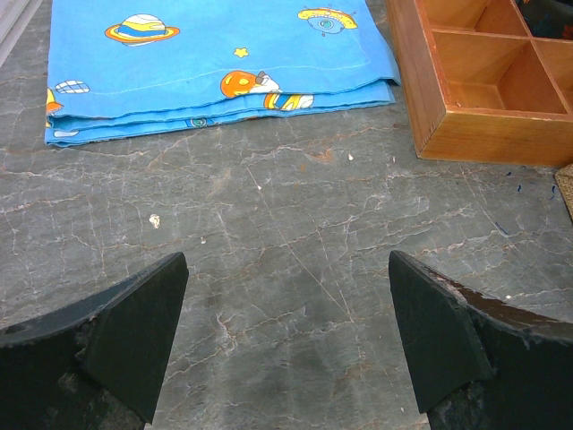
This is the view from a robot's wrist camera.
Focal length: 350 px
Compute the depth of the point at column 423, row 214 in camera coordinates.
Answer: Approximately 23.9cm
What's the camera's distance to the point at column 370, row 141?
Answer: Approximately 26.8cm
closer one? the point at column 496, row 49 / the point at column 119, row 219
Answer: The point at column 119, row 219
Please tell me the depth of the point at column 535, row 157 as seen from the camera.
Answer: Approximately 26.1cm
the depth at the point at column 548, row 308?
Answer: Approximately 21.3cm
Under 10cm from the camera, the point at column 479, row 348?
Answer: Yes
